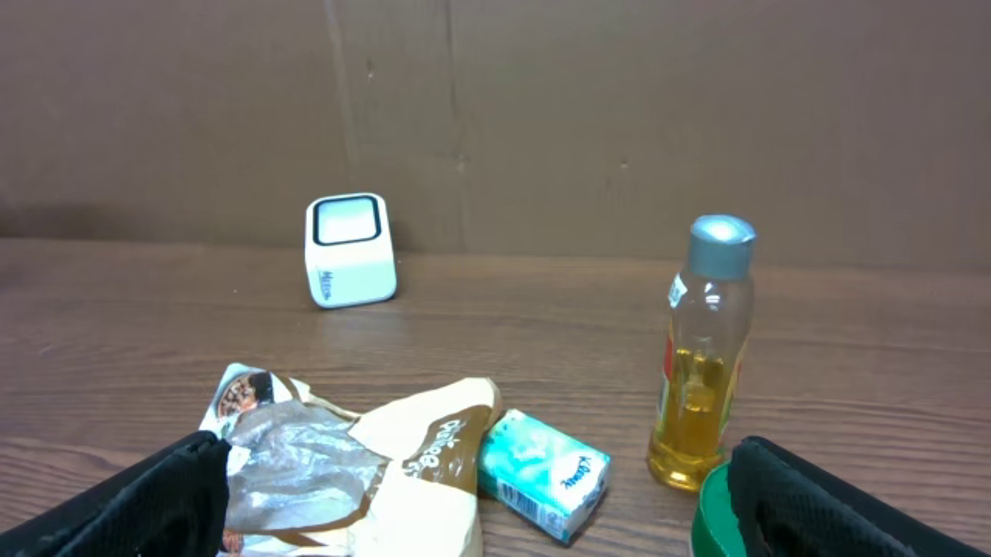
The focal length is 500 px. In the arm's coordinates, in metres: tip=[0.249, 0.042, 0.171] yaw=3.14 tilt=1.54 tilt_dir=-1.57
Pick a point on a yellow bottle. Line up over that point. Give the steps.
Yellow bottle: pixel (709, 296)
Where the gripper would land: below the image
Error right in the image ≈ 0.111 m
Error up in the image ≈ 0.160 m
Image right, in the arm's axes = (cos(yaw), sin(yaw)) = (cos(3.14), sin(3.14)) = (-1.000, 0.002)
Image up, in the arm's axes = (-sin(yaw), cos(yaw)) = (-0.002, -1.000)
Move = error right × image right + error up × image up = 0.111 × (-1.000, 0.002) + 0.160 × (-0.002, -1.000) = (-0.111, -0.160) m
Target = tip + move = (0.249, 0.042) + (-0.111, -0.160) = (0.138, -0.118) m
Distance to move = √((-0.111)² + (-0.160)²) = 0.195 m
Lined up before the move (within 0.02 m)? 0.195 ≥ 0.02, so no
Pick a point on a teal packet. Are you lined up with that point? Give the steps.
Teal packet: pixel (542, 471)
Where the gripper would land: below the image
Error right in the image ≈ 0.023 m
Error up in the image ≈ 0.143 m
Image right, in the arm's axes = (cos(yaw), sin(yaw)) = (cos(3.14), sin(3.14)) = (-1.000, 0.002)
Image up, in the arm's axes = (-sin(yaw), cos(yaw)) = (-0.002, -1.000)
Move = error right × image right + error up × image up = 0.023 × (-1.000, 0.002) + 0.143 × (-0.002, -1.000) = (-0.023, -0.143) m
Target = tip + move = (0.249, 0.042) + (-0.023, -0.143) = (0.226, -0.101) m
Distance to move = √((-0.023)² + (-0.143)²) = 0.145 m
Lined up (within 0.02 m)? 0.145 ≥ 0.02, so no
